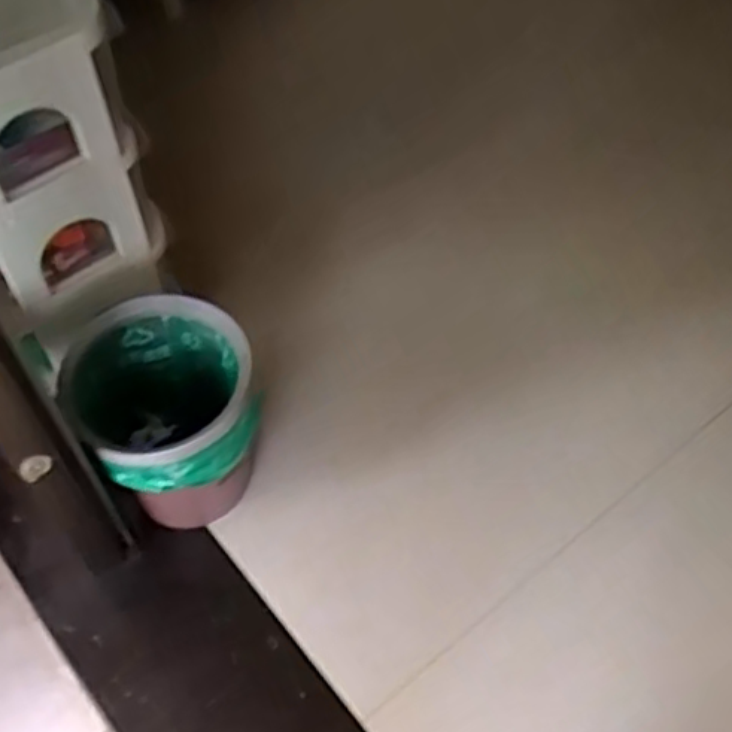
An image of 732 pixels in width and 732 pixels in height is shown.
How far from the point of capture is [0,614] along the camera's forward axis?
1.388 m

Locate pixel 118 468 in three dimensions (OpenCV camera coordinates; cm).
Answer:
(-33.1, 13.7, 116.4)

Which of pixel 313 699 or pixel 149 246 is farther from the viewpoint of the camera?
pixel 149 246

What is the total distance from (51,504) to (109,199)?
0.496 m

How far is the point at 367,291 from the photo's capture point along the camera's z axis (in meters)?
1.747

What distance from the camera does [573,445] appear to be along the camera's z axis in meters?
1.521

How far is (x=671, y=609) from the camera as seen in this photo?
54.60 inches

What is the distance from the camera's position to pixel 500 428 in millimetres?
1580

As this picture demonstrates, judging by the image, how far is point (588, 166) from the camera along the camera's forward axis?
2.301 meters

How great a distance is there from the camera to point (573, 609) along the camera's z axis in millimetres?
1355

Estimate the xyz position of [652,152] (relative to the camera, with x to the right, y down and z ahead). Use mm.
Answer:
(758, -564, 2329)

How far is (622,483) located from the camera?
144.4 cm

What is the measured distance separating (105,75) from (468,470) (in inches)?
33.73

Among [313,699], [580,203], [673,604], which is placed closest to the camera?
[313,699]

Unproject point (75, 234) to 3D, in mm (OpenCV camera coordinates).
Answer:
(-434, -196, 1302)

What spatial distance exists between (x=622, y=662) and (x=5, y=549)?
1006 mm

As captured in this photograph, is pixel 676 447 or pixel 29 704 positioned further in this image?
pixel 676 447

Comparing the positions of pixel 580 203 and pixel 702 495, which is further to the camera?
pixel 580 203

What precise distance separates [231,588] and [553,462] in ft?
1.900

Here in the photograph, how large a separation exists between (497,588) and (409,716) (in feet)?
0.778

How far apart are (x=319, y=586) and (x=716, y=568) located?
2.107 feet

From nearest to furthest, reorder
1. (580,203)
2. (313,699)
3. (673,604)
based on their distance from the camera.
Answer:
(313,699), (673,604), (580,203)

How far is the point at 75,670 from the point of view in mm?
1343
